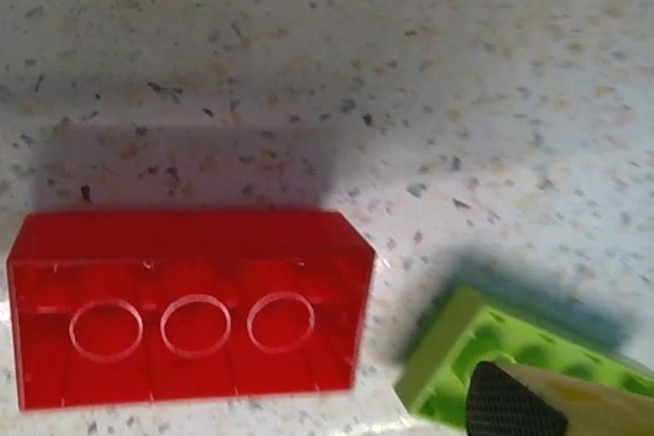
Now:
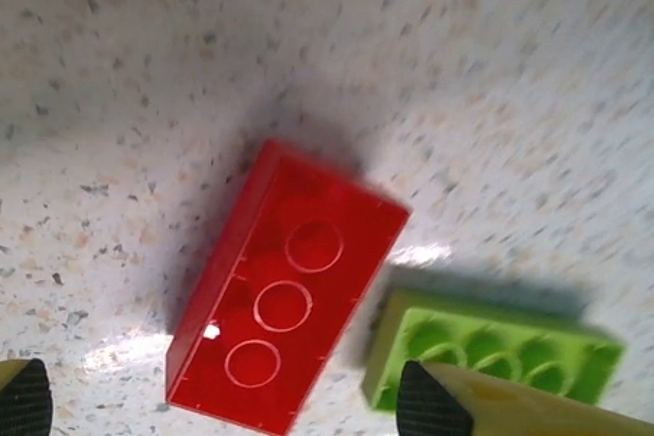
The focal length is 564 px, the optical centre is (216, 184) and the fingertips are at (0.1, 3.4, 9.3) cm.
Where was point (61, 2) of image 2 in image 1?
out of view
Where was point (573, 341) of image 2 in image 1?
[618, 370]
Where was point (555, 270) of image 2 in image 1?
[610, 295]
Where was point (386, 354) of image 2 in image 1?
[443, 353]
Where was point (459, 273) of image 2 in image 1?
[525, 280]
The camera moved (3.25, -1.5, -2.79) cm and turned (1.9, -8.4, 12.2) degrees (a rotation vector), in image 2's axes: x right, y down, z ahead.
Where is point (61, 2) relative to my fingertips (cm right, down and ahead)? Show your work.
Match in image 1: out of view, so can't triangulate
Depth ~ 12.5 cm
Right of the camera = (x - centre x) * depth / focal length = (61 - 216) * 12.5 / 564 = -3.4 cm
Down from the camera = (y - centre y) * depth / focal length = (2 - 184) * 12.5 / 564 = -4.0 cm
From the fingertips = (right, down, depth) - fingertips = (-3.4, -4.0, 12.5) - (0.1, 3.4, 9.3) = (-3.5, -7.4, 3.2) cm
Between the fingers? no
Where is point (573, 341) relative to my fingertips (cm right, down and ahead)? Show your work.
Match in image 1: (618, 370)
Lens distortion: small
Without the rotation = (618, 370) rotated by (-1.9, 8.4, -12.2) degrees = (802, 305)
Parallax in x = 802 - 573 = 229 px
Pixels from centre = 802 - 216 = 586 px
Depth = (focal length * move right - pixels from centre * move ahead) / parallax = (564 * 3.25 - 586 * (-2.79)) / 229 = (1833 - (-1634.94)) / 229 = 3467.94 / 229 = 15.1 cm
Right of the camera ~ 9.7 cm
Down from the camera ~ 4.3 cm
From the fingertips = (right, down, depth) - fingertips = (9.7, 4.3, 15.1) - (0.1, 3.4, 9.3) = (9.6, 0.9, 5.8) cm
Between the fingers? no
